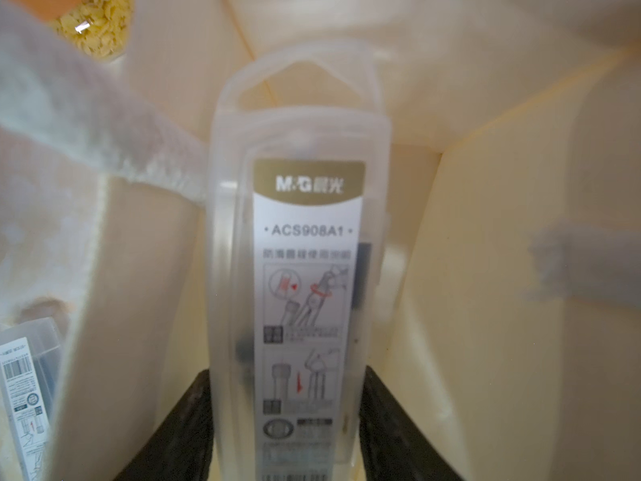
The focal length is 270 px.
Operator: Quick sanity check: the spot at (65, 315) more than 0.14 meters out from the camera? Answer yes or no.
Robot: Yes.
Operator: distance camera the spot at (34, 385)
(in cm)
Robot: 16.3
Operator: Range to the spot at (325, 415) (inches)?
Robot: 3.0
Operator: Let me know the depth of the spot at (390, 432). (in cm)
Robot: 7.2
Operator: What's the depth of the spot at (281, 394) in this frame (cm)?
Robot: 7.3
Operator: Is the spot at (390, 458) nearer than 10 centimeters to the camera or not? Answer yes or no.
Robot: Yes.
